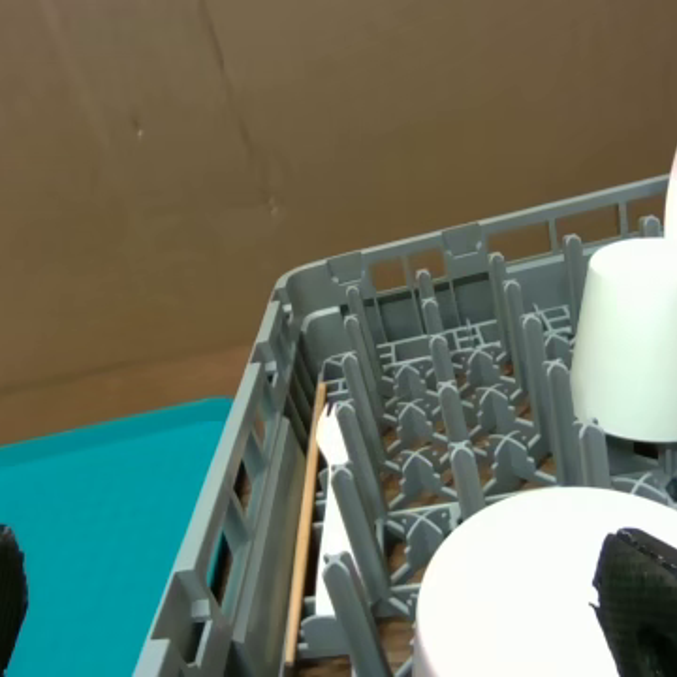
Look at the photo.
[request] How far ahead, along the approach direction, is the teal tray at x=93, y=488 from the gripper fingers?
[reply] around 325 millimeters
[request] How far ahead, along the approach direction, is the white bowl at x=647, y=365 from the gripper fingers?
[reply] around 181 millimeters
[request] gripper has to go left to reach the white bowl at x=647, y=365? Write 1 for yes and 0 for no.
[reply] 0
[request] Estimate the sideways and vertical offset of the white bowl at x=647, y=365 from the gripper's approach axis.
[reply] 156 millimeters right / 59 millimeters down
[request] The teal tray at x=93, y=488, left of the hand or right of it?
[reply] left
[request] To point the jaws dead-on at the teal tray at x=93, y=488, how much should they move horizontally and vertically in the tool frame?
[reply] 179 millimeters left / 246 millimeters down
